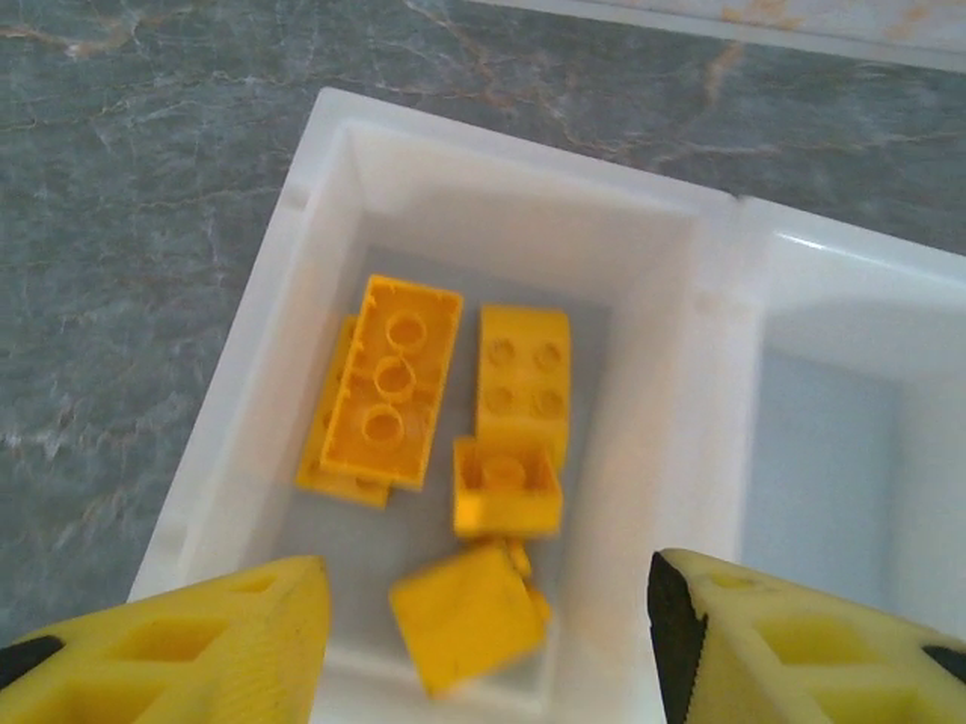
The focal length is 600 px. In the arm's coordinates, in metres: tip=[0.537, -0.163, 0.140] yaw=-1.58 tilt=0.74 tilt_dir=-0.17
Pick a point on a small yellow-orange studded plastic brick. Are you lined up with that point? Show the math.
Small yellow-orange studded plastic brick: pixel (397, 365)
Where the gripper would land if lowered straight down: (444, 558)
Error right in the picture ≈ -0.016 m
Error up in the picture ≈ 0.060 m
Picture right, in the arm's axes = (cos(yaw), sin(yaw)) = (cos(-1.58), sin(-1.58)) = (-0.009, -1.000)
Picture up, in the arm's axes = (-sin(yaw), cos(yaw)) = (1.000, -0.009)
Move = error right * picture right + error up * picture up = -0.016 * (-0.009, -1.000) + 0.060 * (1.000, -0.009) = (0.060, 0.015) m
New position = tip + move = (0.537, -0.163) + (0.060, 0.015) = (0.597, -0.148) m
Length of the move = sqrt(0.060^2 + 0.015^2) = 0.062 m
Lined up (within 0.02 m)? 0.062 >= 0.02, so no
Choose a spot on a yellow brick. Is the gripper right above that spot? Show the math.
Yellow brick: pixel (471, 617)
Where the gripper would land if lowered straight down: (444, 558)
Error right in the picture ≈ 0.008 m
Error up in the picture ≈ -0.017 m
Picture right, in the arm's axes = (cos(yaw), sin(yaw)) = (cos(-1.58), sin(-1.58)) = (-0.009, -1.000)
Picture up, in the arm's axes = (-sin(yaw), cos(yaw)) = (1.000, -0.009)
Move = error right * picture right + error up * picture up = 0.008 * (-0.009, -1.000) + (-0.017) * (1.000, -0.009) = (-0.017, -0.008) m
New position = tip + move = (0.537, -0.163) + (-0.017, -0.008) = (0.520, -0.171) m
Length of the move = sqrt((-0.017)^2 + (-0.008)^2) = 0.019 m
Lined up (within 0.02 m)? 0.019 < 0.02, so yes
